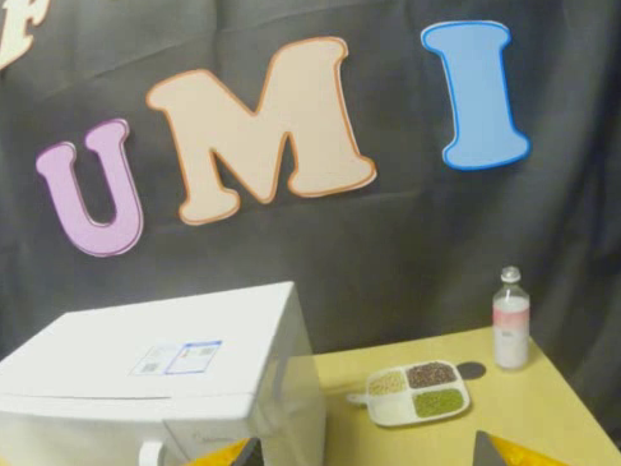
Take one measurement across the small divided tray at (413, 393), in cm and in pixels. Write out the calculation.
Physical size: about 17.8 cm
Edges: (357, 403), (465, 385)
Apparent size = sqrt((465 - 357)^2 + (403 - 385)^2) = 109 px
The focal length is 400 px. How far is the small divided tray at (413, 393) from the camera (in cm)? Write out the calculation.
Depth = focal length * physical size / apparent size = 400 * 17.8 / 109 = 65.3 cm
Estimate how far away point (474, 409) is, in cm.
56.3
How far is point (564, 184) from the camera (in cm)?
64.3
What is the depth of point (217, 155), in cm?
64.9
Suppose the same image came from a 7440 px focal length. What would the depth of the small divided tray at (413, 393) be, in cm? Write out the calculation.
Depth = focal length * physical size / apparent size = 7440 * 17.8 / 109 = 1215.0 cm
